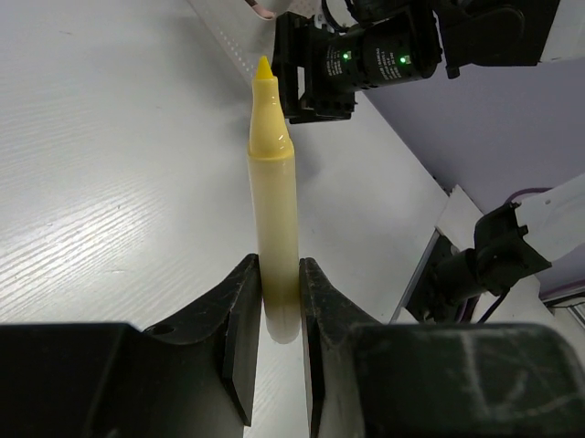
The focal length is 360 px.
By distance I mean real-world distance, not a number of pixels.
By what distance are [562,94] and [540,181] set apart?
0.152 meters

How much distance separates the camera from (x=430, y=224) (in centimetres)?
59.7

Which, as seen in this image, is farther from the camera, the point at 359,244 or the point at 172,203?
the point at 359,244

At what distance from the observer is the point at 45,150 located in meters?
0.280

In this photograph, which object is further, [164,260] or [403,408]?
[164,260]

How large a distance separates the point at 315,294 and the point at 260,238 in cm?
3.0

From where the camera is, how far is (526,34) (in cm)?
26.5

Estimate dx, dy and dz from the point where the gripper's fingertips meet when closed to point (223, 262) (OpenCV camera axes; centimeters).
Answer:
(-6.0, 1.9, 17.8)

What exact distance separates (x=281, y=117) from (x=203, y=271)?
0.232 meters

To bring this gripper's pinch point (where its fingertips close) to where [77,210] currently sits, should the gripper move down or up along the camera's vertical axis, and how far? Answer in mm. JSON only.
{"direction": "up", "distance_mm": 27}

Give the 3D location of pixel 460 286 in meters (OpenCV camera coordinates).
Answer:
(0.222, 0.084, 0.480)

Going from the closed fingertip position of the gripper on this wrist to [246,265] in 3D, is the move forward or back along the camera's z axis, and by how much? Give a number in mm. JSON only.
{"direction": "back", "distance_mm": 26}

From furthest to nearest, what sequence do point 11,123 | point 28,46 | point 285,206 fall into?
1. point 28,46
2. point 11,123
3. point 285,206

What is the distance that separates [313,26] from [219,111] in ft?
0.468

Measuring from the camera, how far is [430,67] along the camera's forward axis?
310 mm

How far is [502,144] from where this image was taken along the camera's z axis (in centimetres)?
65.6

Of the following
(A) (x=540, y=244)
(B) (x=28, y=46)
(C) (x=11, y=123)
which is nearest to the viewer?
(C) (x=11, y=123)

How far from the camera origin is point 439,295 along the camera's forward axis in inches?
19.46

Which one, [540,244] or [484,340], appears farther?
[540,244]

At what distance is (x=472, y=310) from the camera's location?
52.9cm

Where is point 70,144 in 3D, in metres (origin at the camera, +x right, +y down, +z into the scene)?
(-0.187, -0.066, 0.295)

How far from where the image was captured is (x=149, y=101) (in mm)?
366

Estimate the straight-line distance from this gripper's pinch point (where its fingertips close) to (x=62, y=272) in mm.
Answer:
186

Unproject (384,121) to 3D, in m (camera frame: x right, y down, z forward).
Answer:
(0.170, -0.196, 0.682)

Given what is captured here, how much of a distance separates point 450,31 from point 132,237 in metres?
0.298

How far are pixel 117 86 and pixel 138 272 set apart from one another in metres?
0.197

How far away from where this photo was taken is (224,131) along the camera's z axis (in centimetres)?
41.0
